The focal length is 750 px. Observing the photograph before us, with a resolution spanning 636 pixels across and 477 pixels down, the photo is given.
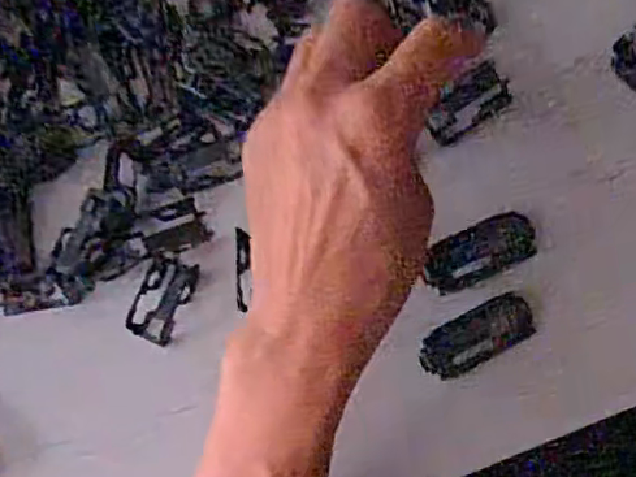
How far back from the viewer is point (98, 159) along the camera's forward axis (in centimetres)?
37.9

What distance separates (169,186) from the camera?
37.1cm

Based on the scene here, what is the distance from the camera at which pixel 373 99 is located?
0.827ft

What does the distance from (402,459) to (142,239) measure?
0.156 metres

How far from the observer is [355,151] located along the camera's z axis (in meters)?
0.251

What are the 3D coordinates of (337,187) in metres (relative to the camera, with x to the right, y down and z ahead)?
(0.008, -0.016, 0.255)

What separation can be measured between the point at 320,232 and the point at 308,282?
0.058 feet

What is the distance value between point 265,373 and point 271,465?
3.2 centimetres

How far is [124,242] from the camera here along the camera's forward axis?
0.371 meters

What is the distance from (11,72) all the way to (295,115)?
0.622ft

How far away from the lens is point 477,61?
1.119 ft

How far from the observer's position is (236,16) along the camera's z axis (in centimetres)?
38.4

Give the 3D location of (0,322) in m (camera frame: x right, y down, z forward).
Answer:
(-0.144, 0.042, 0.381)

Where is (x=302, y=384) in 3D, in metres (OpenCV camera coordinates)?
(-0.005, 0.051, 0.261)

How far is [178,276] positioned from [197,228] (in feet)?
0.078

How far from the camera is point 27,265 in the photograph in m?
0.380

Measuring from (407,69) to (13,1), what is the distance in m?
0.220

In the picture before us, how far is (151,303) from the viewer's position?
1.199 feet
